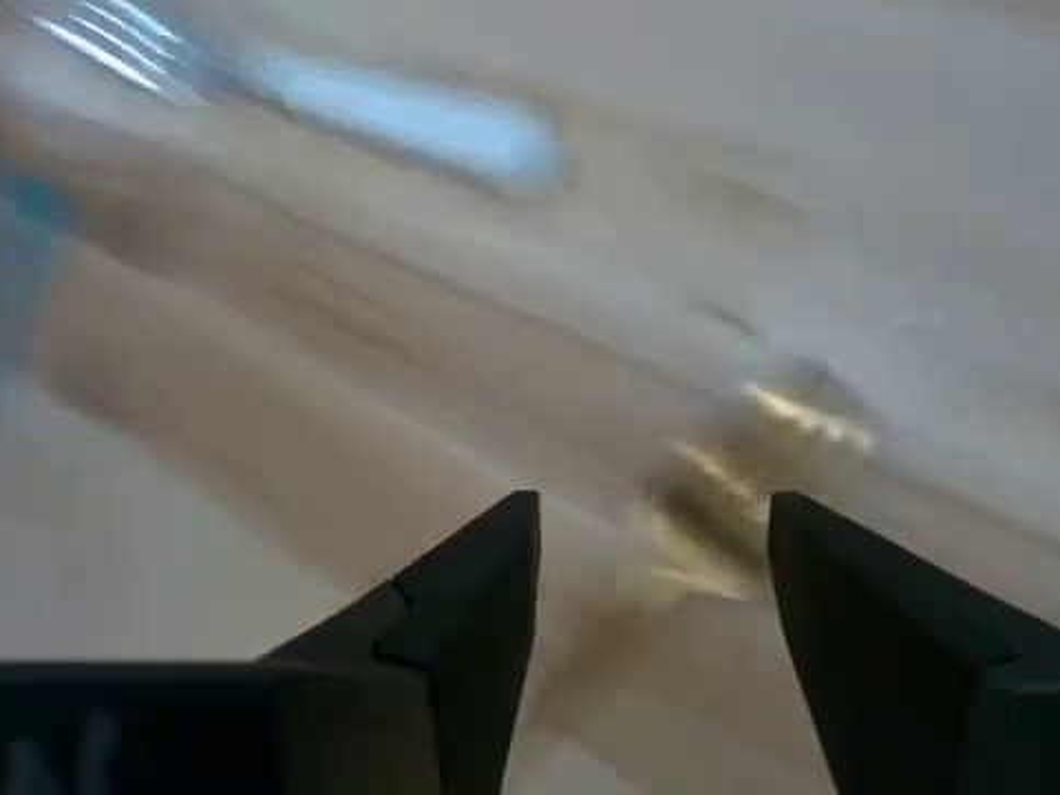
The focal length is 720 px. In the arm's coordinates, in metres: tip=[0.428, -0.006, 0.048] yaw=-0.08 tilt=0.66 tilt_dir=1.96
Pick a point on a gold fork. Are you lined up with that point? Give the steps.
Gold fork: at (760, 462)
Spot straight below the gripper: (711, 532)
Offset right in the image: about 0.011 m
Offset up in the image: about 0.014 m
Image right, in the arm's axes = (cos(yaw), sin(yaw)) = (cos(-0.08), sin(-0.08)) = (0.997, -0.080)
Image up, in the arm's axes = (-sin(yaw), cos(yaw)) = (0.080, 0.997)
Move = offset right * image right + offset up * image up = 0.011 * (0.997, -0.080) + 0.014 * (0.080, 0.997) = (0.012, 0.013) m
New position = tip + move = (0.428, -0.006) + (0.012, 0.013) = (0.440, 0.007) m
Length of the move = sqrt(0.012^2 + 0.013^2) = 0.018 m
Lined up (within 0.02 m)? 0.018 < 0.02, so yes
